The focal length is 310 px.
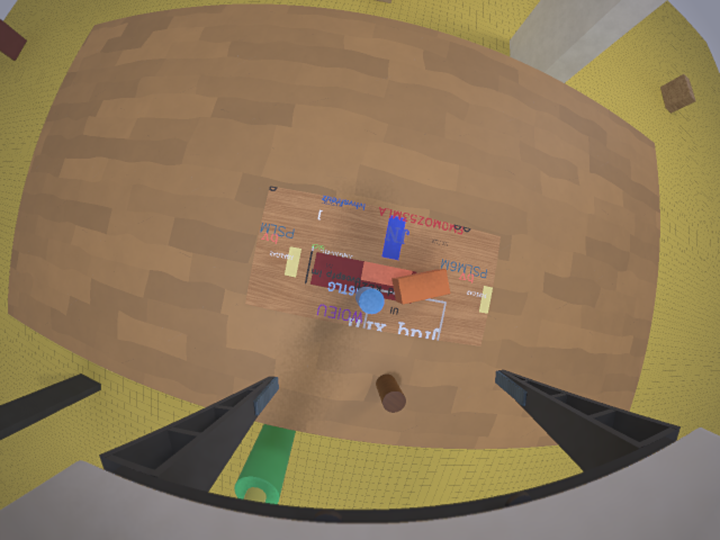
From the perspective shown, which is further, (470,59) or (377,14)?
(377,14)

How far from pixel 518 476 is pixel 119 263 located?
1.757 metres

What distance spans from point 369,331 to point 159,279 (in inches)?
15.17

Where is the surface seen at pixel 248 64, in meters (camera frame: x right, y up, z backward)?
(-0.221, 0.405, -0.495)

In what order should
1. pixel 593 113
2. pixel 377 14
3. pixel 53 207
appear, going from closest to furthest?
1. pixel 53 207
2. pixel 593 113
3. pixel 377 14

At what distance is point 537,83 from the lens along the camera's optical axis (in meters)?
0.540

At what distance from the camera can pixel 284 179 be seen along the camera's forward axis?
498 millimetres

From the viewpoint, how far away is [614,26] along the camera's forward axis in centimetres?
52.2

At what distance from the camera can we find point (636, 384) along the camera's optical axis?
553 millimetres

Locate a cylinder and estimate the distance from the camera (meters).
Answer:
(369,299), 0.422 meters

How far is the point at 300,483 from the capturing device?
43.15 inches

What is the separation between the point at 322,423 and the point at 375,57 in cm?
69.0

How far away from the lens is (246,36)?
1.625ft

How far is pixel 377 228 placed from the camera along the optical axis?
1.662 feet

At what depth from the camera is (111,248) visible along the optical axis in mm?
471

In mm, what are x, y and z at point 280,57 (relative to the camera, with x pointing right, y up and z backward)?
(-155, 415, -500)

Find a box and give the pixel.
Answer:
(421,286)

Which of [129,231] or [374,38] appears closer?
[129,231]

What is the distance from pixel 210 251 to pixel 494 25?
175.3cm
